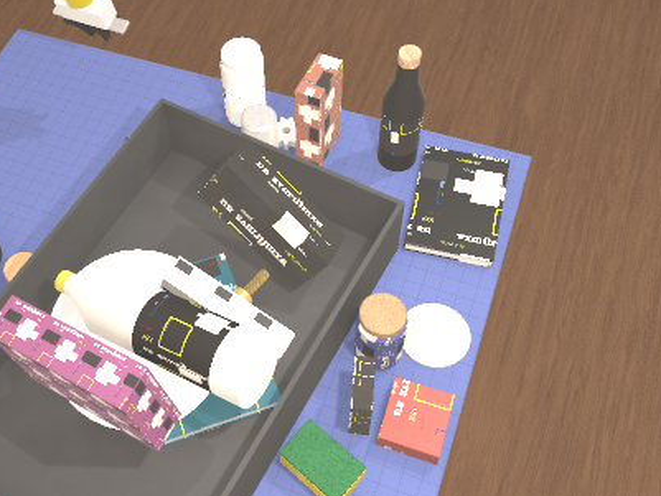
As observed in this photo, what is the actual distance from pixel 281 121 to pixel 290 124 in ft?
0.057

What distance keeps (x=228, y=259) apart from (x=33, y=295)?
0.286m

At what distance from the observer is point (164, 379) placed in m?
1.172

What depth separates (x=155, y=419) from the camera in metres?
1.027

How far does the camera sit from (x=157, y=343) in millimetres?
1044

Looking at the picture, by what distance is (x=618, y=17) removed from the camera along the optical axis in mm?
2610

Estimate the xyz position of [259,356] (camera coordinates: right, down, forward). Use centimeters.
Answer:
(-8.3, 12.6, 102.9)

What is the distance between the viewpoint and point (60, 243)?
1204 millimetres

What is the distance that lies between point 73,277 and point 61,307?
54 millimetres

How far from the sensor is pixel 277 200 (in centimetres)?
120.0

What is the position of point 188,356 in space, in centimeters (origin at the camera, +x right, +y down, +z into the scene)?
(-16.5, 12.7, 102.7)

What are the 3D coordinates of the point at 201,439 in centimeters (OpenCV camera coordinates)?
(-16.9, 25.0, 115.9)

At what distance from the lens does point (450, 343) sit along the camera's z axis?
4.068 ft

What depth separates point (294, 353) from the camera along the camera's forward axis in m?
1.226

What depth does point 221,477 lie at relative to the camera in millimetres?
1134
